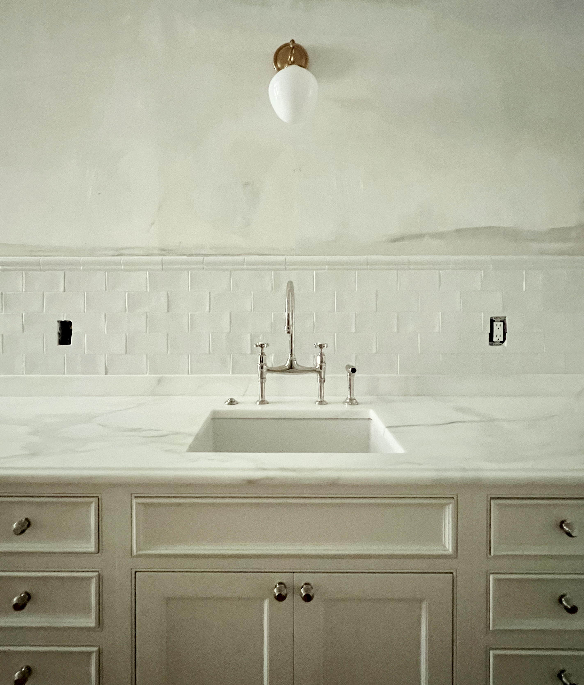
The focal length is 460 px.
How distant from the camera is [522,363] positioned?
1632 millimetres

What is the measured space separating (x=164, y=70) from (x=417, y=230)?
1052 mm

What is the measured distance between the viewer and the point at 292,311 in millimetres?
1452

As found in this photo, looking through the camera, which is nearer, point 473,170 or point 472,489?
point 472,489

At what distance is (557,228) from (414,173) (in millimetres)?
541

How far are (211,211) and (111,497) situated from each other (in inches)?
41.5

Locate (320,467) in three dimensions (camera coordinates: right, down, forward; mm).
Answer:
(55, 244, 901)

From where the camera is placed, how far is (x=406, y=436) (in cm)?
111

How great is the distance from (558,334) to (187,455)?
4.47 feet

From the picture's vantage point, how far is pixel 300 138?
162 cm

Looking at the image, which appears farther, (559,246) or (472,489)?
(559,246)

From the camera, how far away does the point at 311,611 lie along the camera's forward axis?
917mm

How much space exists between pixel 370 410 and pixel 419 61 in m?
1.23

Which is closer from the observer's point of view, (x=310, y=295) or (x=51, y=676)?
(x=51, y=676)

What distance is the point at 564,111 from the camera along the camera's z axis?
1613 millimetres

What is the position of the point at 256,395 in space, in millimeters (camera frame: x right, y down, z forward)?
(-124, 187, 1626)

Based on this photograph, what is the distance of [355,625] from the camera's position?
0.92 m

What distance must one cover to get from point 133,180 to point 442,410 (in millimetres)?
1298

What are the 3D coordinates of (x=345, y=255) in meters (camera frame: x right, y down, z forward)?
(0.19, -0.31, 1.64)

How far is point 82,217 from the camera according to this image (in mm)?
1625

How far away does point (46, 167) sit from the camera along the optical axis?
162 centimetres
